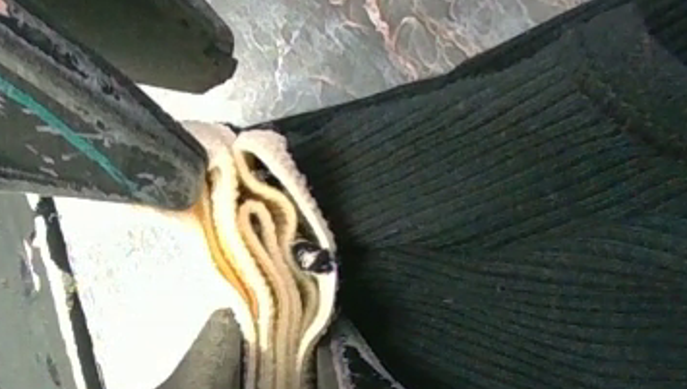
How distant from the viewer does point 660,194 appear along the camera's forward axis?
0.09 metres

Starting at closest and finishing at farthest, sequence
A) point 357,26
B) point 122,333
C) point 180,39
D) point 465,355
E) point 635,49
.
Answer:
point 635,49 < point 465,355 < point 180,39 < point 357,26 < point 122,333

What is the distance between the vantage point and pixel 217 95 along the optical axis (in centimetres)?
18.2

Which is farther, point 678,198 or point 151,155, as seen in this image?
point 151,155

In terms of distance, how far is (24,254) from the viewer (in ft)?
0.75

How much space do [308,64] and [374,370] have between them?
0.07 metres

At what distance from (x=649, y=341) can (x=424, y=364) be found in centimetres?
3.3

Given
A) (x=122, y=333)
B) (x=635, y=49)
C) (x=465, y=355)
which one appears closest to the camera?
(x=635, y=49)

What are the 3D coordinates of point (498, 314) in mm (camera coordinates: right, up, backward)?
(19, -15, -106)

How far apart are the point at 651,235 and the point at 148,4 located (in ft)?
0.26

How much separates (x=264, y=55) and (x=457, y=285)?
8.2 cm

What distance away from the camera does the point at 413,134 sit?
108 mm

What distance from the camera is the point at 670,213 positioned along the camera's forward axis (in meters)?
0.09

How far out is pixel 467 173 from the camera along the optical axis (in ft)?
0.34

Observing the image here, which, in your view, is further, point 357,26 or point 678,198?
point 357,26

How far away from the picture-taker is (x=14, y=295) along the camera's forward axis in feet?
0.76

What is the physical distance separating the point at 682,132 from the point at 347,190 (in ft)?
0.16

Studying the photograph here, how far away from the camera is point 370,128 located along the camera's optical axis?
4.50 inches

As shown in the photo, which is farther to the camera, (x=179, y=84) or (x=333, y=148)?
(x=179, y=84)

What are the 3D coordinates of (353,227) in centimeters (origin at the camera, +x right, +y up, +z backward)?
(0.1, -0.5, -12.0)

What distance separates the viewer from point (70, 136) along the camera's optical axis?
0.11 m

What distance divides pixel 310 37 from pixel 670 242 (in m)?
0.10

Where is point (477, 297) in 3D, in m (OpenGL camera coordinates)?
(0.017, -0.013, -0.108)
